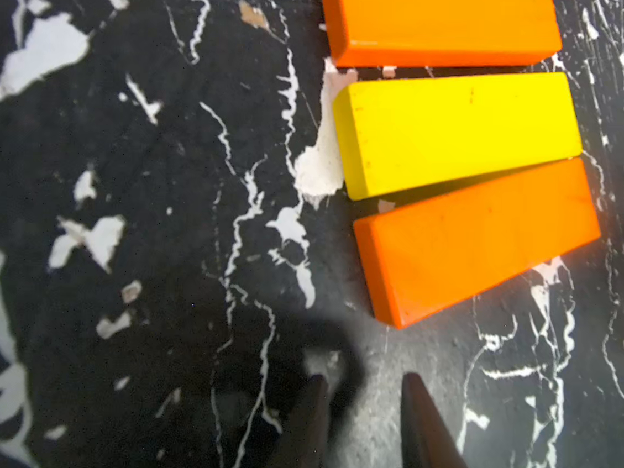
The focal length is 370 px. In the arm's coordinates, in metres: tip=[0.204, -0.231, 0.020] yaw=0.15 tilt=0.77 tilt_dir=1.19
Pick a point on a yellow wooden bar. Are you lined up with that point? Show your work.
Yellow wooden bar: at (456, 132)
Going straight down, the gripper lands at: (350, 381)
Gap right in the picture ~ 0.026 m
Gap up in the picture ~ 0.066 m
Picture right, in the arm's axes = (cos(yaw), sin(yaw)) = (cos(0.15), sin(0.15)) = (0.989, 0.149)
Picture up, in the arm's axes = (-sin(yaw), cos(yaw)) = (-0.149, 0.989)
Move = gap right * picture right + gap up * picture up = 0.026 * (0.989, 0.149) + 0.066 * (-0.149, 0.989) = (0.016, 0.069) m
Target = tip + move = (0.204, -0.231) + (0.016, 0.069) = (0.220, -0.162) m
Distance to move = sqrt(0.016**2 + 0.069**2) = 0.071 m
Lined up (within 0.02 m)? 0.071 >= 0.02, so no
